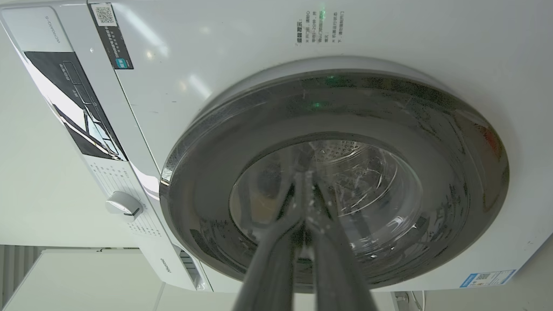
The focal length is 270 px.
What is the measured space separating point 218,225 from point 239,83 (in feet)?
0.77

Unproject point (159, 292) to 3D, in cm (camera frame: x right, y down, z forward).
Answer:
(-59.4, 69.9, 135.3)

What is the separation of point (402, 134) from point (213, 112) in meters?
0.21

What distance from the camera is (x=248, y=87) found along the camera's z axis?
0.874ft

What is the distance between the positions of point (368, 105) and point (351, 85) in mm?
32

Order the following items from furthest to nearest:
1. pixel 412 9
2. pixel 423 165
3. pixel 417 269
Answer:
pixel 417 269 > pixel 423 165 > pixel 412 9

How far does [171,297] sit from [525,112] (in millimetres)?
1535

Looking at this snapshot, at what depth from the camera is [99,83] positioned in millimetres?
322

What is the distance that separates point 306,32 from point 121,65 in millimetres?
204

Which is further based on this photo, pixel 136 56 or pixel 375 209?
pixel 375 209

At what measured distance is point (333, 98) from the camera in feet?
0.84

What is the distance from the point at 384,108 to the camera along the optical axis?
26.2 cm

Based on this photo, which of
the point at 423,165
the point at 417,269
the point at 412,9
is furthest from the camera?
the point at 417,269

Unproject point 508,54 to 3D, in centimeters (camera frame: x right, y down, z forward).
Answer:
(25.5, -11.3, 26.6)

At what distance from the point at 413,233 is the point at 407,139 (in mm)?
228

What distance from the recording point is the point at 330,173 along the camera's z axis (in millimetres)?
442

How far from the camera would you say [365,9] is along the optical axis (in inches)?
9.90

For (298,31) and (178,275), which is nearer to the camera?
(298,31)

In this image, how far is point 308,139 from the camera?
0.32 meters

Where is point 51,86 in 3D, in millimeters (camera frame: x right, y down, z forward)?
(-270, -83, 334)

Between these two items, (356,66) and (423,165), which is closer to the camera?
(356,66)

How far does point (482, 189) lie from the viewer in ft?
1.06

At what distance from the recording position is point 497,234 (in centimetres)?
46.0
